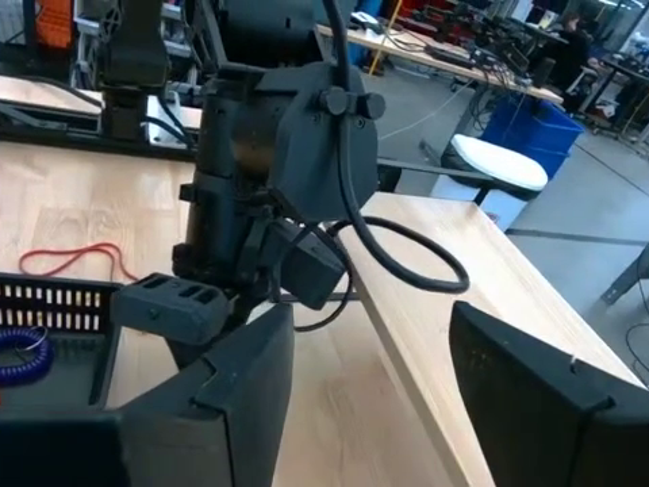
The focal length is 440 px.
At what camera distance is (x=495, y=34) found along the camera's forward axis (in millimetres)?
2690

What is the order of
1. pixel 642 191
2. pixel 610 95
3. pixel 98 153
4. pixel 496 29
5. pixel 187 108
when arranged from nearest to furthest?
pixel 98 153
pixel 187 108
pixel 496 29
pixel 642 191
pixel 610 95

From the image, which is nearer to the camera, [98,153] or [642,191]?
[98,153]

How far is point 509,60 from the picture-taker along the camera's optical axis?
259.9 centimetres

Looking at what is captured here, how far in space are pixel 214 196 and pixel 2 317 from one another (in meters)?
0.217

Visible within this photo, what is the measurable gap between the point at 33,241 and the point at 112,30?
0.247m

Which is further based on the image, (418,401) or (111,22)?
(111,22)

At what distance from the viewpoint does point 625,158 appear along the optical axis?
193.06 inches

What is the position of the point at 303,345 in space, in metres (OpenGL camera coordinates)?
(-0.021, -0.102, -0.439)

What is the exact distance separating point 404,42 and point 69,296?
2.356 metres

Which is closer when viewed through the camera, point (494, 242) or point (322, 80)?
point (322, 80)

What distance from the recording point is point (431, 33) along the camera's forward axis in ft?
9.023

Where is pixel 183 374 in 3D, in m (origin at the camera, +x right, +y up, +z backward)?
(-0.022, -0.021, -0.069)

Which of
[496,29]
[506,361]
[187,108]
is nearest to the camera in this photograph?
[506,361]

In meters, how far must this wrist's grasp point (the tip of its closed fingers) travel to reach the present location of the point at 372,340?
0.378

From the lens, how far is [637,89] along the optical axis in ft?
15.342

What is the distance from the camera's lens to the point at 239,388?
65 mm

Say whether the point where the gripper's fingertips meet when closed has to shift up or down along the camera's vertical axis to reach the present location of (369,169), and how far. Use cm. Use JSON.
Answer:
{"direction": "up", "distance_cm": 5.8}

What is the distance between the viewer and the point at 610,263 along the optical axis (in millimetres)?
2780

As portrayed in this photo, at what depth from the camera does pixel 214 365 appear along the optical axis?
7.2 centimetres

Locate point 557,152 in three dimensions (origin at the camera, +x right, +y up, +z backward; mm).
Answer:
(1618, 632, -3010)

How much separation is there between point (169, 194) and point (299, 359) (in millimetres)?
281

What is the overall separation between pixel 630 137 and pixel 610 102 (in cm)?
49.7

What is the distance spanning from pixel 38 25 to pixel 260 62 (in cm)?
242.9

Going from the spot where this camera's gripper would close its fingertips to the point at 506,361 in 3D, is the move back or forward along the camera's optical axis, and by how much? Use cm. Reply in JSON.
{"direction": "back", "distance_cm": 3.2}

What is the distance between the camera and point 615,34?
4.449 m

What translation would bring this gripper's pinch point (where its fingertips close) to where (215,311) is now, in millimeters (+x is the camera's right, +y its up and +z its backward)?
(-70, -18, -129)
